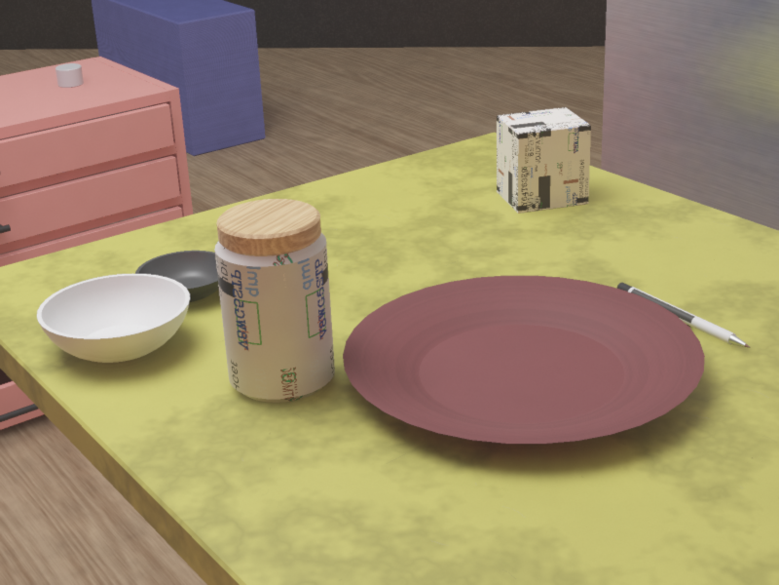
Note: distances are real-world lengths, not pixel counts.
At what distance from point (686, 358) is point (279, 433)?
277 millimetres

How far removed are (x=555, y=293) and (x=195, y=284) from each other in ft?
0.964

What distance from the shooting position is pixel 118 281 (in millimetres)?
954

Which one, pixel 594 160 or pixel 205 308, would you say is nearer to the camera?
pixel 205 308

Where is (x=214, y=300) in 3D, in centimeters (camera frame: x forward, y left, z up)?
(98.8, 14.0, -0.7)

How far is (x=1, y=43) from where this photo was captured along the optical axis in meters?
4.520

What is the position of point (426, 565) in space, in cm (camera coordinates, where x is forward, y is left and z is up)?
(66.9, -2.0, -14.8)

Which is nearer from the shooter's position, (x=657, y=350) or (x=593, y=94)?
(x=657, y=350)

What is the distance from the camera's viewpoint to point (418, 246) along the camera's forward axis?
1073 millimetres

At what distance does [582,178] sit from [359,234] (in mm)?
213

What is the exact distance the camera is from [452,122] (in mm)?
3499

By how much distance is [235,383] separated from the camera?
84.0cm

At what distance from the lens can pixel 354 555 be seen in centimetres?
68.0

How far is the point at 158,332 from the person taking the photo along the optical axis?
2.867ft

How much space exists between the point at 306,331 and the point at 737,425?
0.933 ft

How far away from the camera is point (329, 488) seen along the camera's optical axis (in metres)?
0.739

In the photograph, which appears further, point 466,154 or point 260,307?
point 466,154
